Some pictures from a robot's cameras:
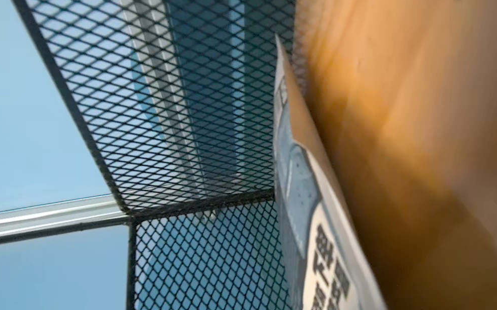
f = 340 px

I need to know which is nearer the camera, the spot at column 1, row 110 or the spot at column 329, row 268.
The spot at column 329, row 268

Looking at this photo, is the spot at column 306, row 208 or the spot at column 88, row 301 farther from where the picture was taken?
The spot at column 88, row 301

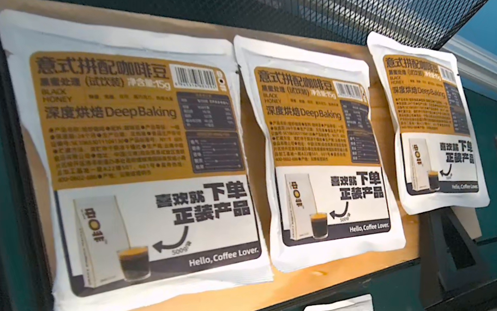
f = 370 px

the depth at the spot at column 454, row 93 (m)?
About 0.276 m

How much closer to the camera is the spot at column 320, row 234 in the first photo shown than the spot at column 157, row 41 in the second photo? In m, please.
0.107 m

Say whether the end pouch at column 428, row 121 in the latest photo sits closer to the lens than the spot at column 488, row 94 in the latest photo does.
Yes

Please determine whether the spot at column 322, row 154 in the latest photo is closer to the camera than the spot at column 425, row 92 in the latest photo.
Yes

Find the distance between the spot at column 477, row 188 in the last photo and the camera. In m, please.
About 0.250 m

